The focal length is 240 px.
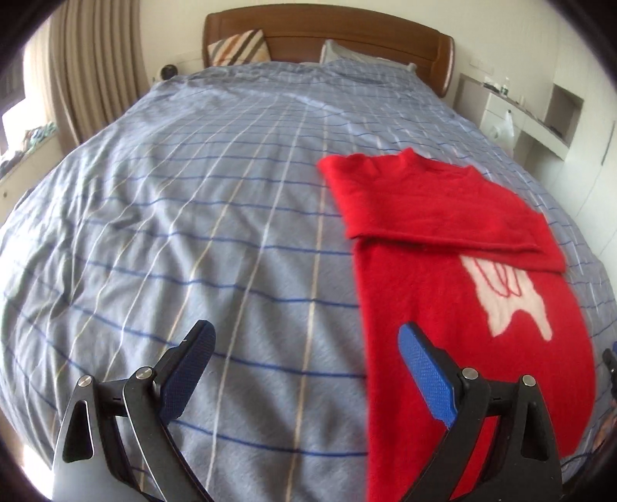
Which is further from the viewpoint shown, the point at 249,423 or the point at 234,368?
the point at 234,368

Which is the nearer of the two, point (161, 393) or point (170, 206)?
point (161, 393)

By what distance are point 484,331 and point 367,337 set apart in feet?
0.331

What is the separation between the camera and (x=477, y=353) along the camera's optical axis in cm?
12.9

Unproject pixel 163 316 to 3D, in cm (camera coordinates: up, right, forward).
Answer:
(-4.4, -10.3, 14.6)

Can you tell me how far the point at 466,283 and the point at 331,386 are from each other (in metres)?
0.144

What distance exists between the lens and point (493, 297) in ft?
0.537

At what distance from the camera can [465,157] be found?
38.4 centimetres

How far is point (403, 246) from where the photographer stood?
200mm

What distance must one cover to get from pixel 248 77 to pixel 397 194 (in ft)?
3.213

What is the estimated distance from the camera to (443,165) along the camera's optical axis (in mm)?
335

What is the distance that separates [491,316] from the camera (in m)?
0.149

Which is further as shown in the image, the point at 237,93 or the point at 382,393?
the point at 237,93

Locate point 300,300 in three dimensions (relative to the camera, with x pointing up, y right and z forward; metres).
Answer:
(-0.031, -0.003, 0.166)

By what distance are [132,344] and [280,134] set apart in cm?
37.3

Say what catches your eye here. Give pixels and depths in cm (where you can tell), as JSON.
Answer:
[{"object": "blue checked duvet", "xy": [193, 232], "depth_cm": 20.3}, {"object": "white motif", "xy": [509, 294]}, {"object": "red sweater", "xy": [455, 294], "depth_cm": 16.4}]

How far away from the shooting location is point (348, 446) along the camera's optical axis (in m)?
0.102

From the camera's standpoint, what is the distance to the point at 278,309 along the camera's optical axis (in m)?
0.160
